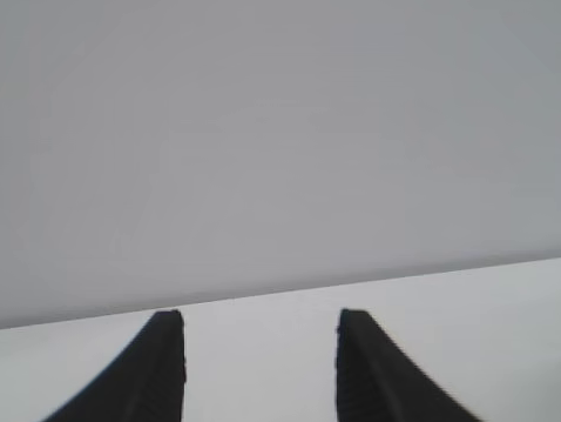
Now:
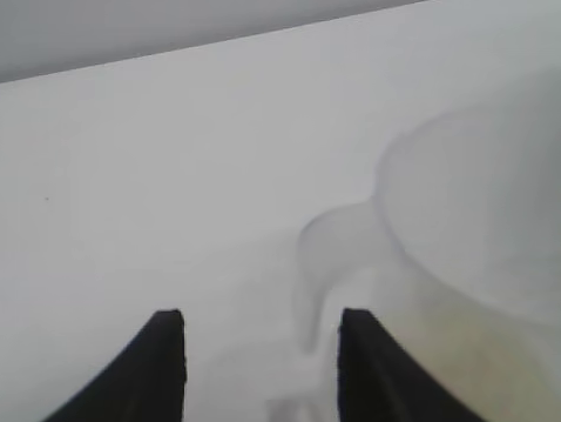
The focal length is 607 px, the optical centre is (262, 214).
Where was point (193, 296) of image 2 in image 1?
out of view
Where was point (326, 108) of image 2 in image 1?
hidden
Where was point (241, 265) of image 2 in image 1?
out of view
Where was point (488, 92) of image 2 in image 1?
[525, 380]
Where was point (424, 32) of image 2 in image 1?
[474, 308]
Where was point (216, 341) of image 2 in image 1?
out of view
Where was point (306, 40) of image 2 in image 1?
[376, 305]
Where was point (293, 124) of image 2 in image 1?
hidden
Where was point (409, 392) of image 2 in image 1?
on the gripper
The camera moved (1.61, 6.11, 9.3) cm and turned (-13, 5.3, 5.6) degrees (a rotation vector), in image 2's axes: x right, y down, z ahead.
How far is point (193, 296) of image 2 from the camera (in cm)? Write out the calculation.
Same point in image 1: out of view, so can't triangulate
Estimated depth ≈ 21.3 cm
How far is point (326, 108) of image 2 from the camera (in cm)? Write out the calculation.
Same point in image 1: hidden, so can't triangulate
Estimated depth ≈ 30.5 cm
